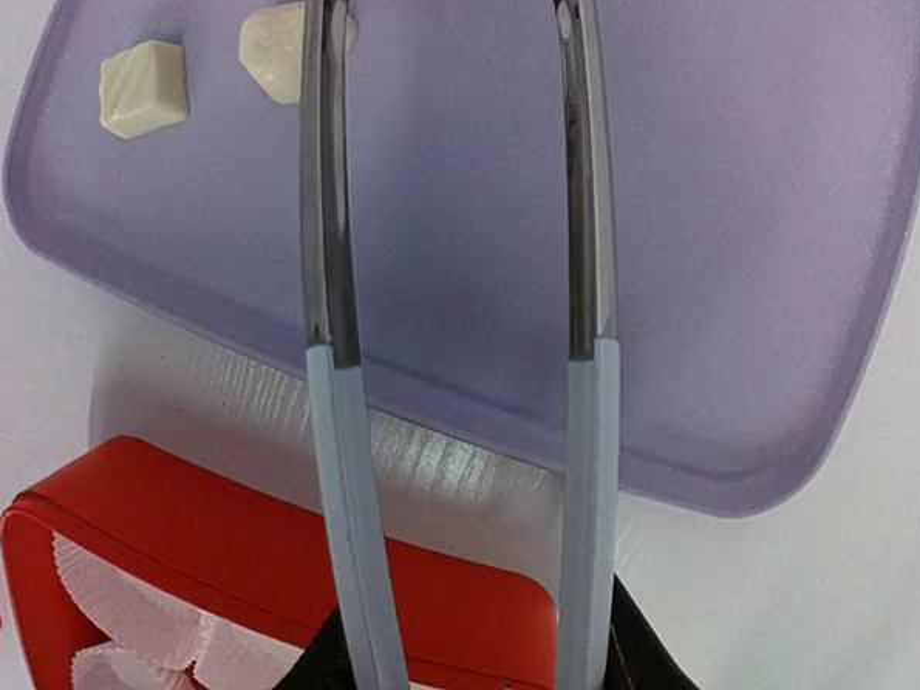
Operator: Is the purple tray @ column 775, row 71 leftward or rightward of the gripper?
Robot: right
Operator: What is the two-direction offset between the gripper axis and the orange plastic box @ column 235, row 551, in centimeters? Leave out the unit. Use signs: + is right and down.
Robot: [-6.9, 2.8]
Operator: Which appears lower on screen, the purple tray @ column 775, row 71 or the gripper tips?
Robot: the gripper tips
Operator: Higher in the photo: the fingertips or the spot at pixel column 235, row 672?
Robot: the fingertips
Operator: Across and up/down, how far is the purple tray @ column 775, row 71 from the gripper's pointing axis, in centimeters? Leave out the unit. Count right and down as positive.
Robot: [9.5, -9.7]
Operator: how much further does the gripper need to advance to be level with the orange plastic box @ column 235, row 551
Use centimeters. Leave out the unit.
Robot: 2.7
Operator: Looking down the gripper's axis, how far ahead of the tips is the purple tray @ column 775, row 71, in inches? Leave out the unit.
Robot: 3.9
